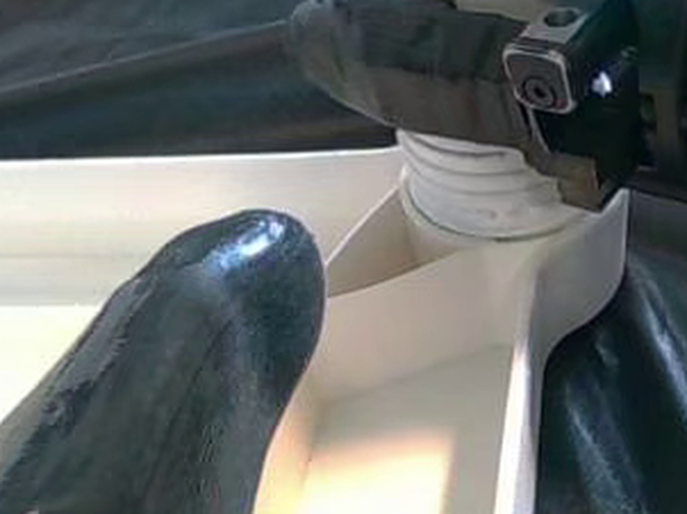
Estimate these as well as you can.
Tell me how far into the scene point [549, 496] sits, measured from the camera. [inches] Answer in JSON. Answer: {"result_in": 7.7}
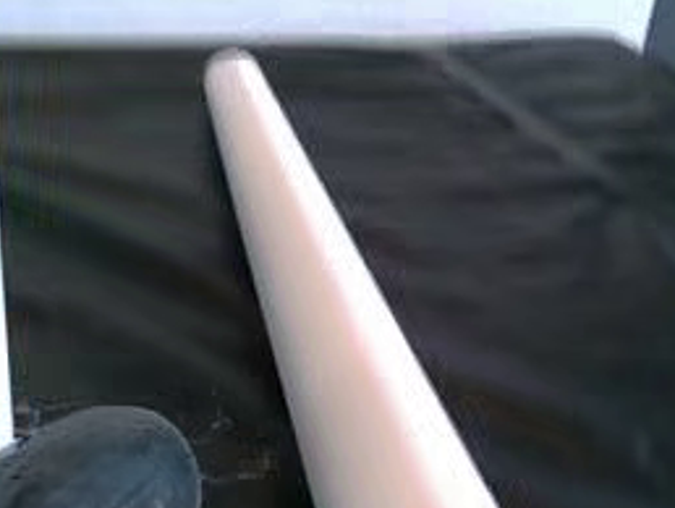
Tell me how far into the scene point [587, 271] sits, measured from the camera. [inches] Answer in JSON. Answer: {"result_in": 17.4}
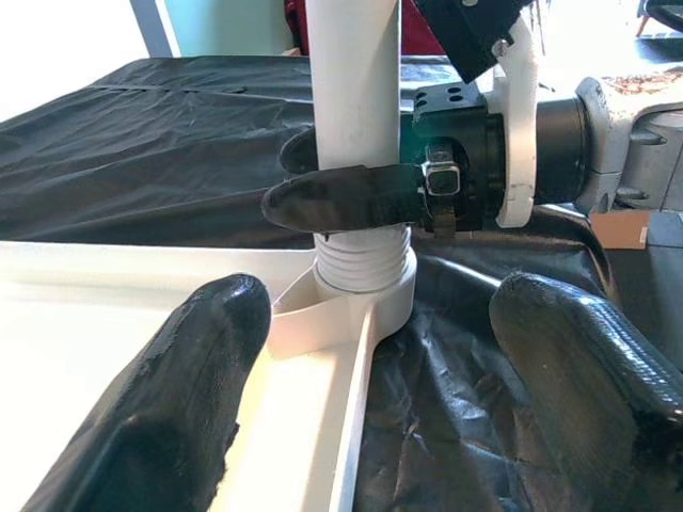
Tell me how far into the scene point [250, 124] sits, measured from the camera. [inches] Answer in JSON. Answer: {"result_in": 18.6}
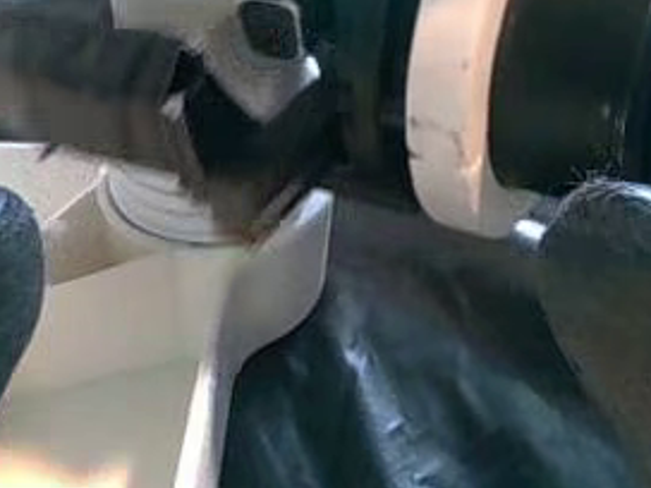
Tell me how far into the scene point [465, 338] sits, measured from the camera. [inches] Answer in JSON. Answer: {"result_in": 9.2}
